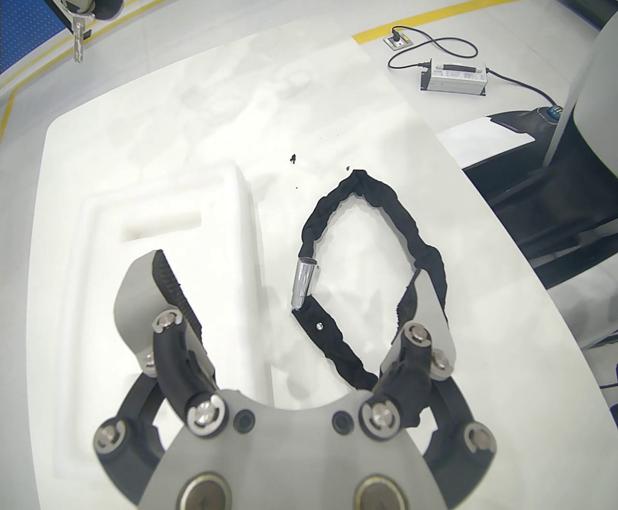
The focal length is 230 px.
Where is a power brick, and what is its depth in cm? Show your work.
Pixel: (455, 78)
Endpoints: (421, 75), (487, 81)
Apparent span = √((487 - 421)² + (81 - 75)²) = 66 px
Physical span ≈ 27.4 cm
Distance from the camera = focal length × physical span / apparent span = 230 × 27.4 / 66 = 95.5 cm
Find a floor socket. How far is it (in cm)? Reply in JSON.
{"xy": [400, 44], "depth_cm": 111.7}
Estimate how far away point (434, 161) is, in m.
0.281
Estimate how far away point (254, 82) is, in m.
0.367
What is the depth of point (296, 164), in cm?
30.4
